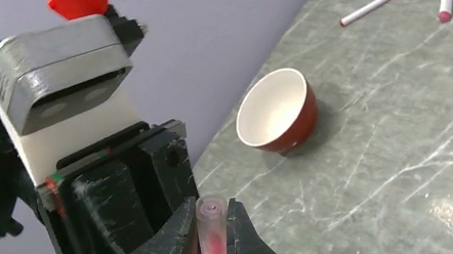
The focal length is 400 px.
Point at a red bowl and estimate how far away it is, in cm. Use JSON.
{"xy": [278, 111], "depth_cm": 56.8}
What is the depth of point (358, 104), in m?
0.508
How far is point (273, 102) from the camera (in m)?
0.571
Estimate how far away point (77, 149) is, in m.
0.184
